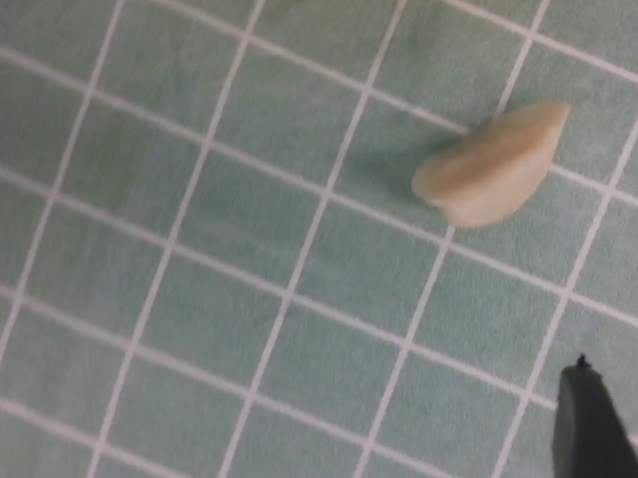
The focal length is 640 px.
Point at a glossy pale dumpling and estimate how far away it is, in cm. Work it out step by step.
Location: (477, 179)
Opposite edges: (436, 206), (562, 130)
Size in pixels = √((562 - 436)² + (206 - 130)²) = 147 px
Actual size ≈ 5.1 cm
Distance = focal length · actual size / size in pixels = 640 · 5.1 / 147 = 22.2 cm
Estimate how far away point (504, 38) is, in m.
0.233
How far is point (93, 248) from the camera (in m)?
0.244
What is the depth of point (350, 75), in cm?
23.6
